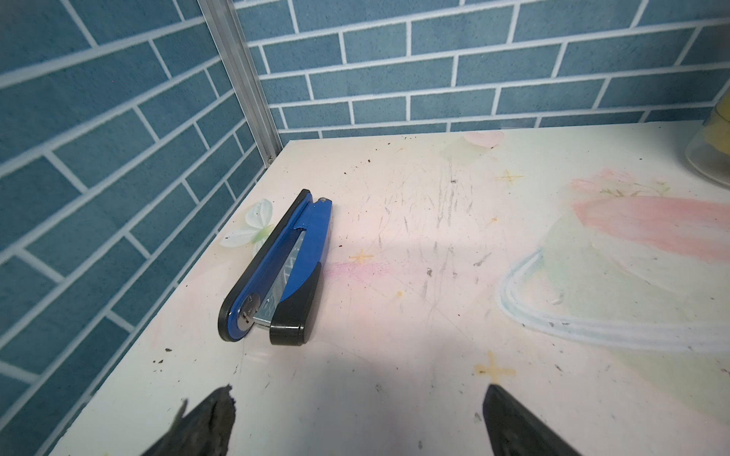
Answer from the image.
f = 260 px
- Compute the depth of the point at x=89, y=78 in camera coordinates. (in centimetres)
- 24.8 cm.
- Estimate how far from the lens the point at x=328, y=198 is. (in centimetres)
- Close to 29.6 cm.
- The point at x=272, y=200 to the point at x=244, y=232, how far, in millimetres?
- Around 56 mm.
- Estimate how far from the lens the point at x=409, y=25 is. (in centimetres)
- 32.8 cm from the camera.
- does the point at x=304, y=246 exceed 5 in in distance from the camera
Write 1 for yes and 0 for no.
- 1
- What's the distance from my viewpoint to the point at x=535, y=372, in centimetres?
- About 16.1 cm.
